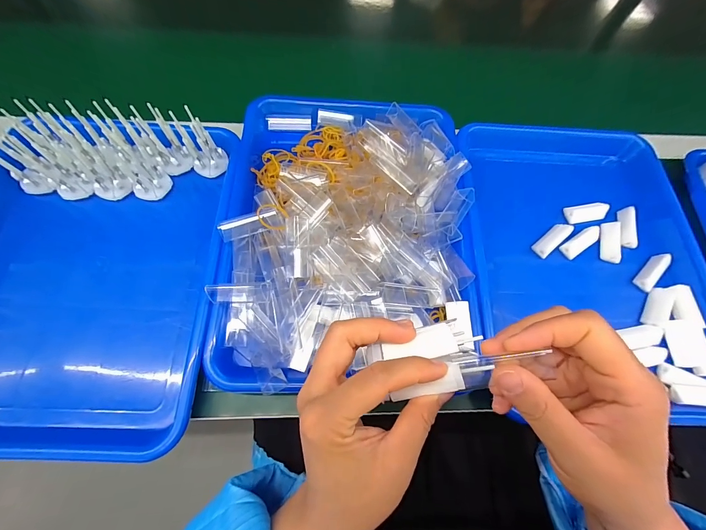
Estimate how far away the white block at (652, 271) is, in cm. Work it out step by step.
Edge pixels: (668, 253), (640, 289)
Real span: about 5.0 cm
Span in the image = sqrt((668 - 640)^2 + (289 - 253)^2) = 46 px
Focal length: about 320 px
Depth = focal length * real span / span in the image = 320 * 5.0 / 46 = 34.8 cm
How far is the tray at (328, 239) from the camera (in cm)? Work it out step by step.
Edge pixels: (276, 97), (276, 391)
Real span: about 30.3 cm
Span in the image = 391 - 97 = 294 px
Depth = focal length * real span / span in the image = 320 * 30.3 / 294 = 33.0 cm
